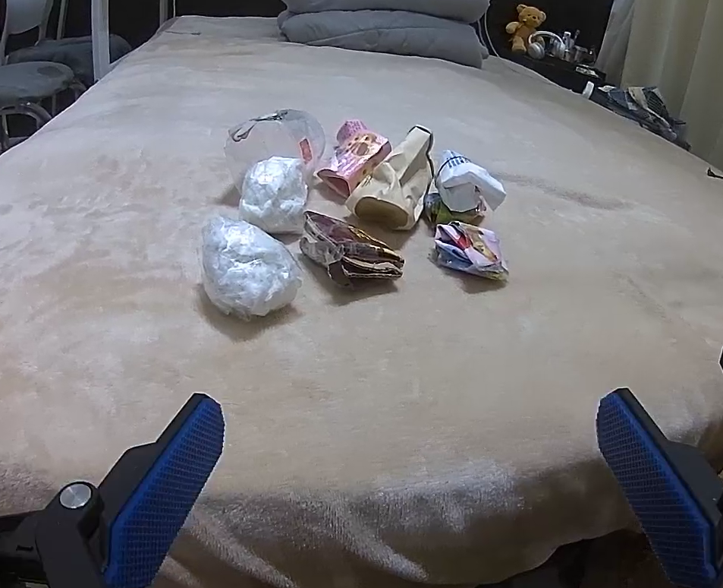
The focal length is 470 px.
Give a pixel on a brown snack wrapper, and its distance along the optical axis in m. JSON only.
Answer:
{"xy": [352, 258], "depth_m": 0.281}

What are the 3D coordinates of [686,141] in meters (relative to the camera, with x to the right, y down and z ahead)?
(1.311, -0.612, 1.495)

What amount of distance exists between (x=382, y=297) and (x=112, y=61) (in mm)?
1711

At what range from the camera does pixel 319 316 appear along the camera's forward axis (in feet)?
0.90

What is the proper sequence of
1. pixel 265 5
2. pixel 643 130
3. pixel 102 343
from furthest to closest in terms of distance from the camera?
1. pixel 265 5
2. pixel 643 130
3. pixel 102 343

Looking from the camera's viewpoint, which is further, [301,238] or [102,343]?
[301,238]

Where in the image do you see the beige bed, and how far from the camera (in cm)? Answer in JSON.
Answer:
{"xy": [411, 371], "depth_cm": 25.4}

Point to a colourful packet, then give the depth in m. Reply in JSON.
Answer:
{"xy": [472, 251], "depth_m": 0.324}

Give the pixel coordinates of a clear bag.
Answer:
[278,135]

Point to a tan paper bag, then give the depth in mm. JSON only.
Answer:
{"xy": [400, 188], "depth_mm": 343}

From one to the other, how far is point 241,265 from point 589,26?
8.370ft

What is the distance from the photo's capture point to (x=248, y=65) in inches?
33.31

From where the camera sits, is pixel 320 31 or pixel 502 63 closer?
pixel 320 31

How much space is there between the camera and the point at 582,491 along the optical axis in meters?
0.25

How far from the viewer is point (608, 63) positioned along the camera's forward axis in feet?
6.33

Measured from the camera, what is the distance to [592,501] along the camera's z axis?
0.26 m

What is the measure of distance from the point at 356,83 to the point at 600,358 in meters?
0.69

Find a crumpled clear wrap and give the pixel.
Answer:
(248, 276)

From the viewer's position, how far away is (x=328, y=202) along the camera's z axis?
39.1 cm

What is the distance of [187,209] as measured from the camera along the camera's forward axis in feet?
1.14

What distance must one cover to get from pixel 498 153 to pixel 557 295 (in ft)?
0.95

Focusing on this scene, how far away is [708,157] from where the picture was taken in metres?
1.42

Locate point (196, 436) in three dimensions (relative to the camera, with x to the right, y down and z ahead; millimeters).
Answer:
(-39, 33, 102)
